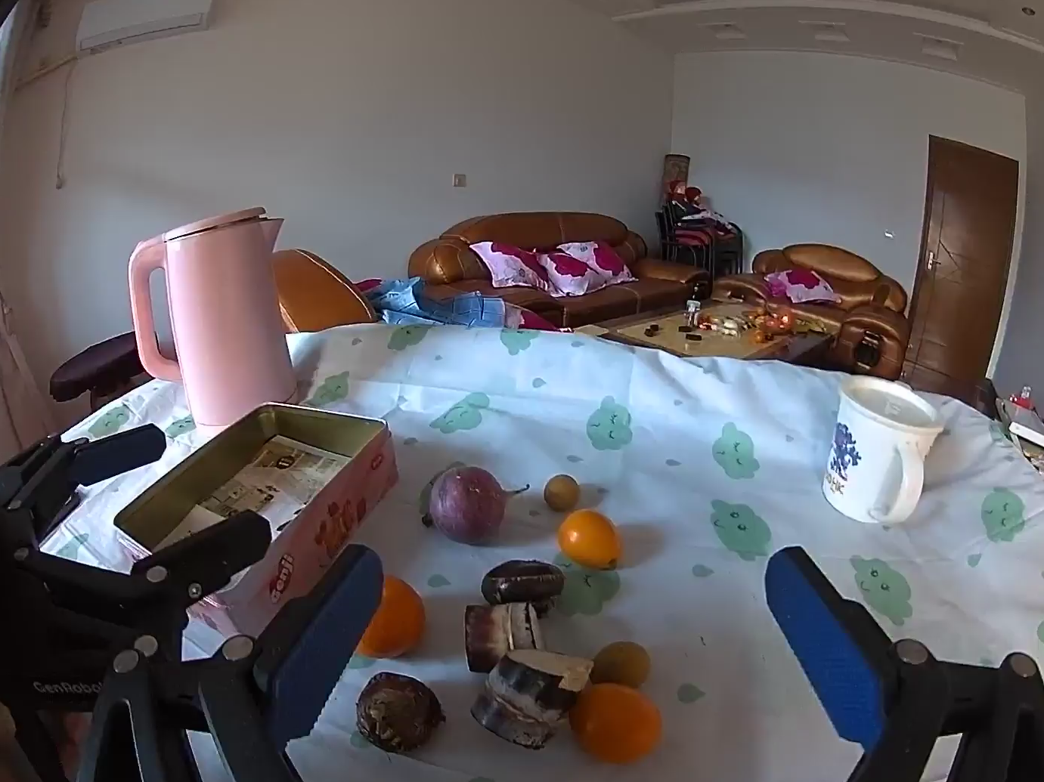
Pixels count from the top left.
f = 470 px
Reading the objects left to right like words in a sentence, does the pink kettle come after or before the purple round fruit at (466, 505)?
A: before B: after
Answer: A: before
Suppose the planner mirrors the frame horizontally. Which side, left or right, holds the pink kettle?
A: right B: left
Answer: A: right
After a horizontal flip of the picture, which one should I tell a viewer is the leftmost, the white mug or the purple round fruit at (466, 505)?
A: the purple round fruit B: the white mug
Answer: B: the white mug
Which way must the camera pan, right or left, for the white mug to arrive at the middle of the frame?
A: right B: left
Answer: A: right
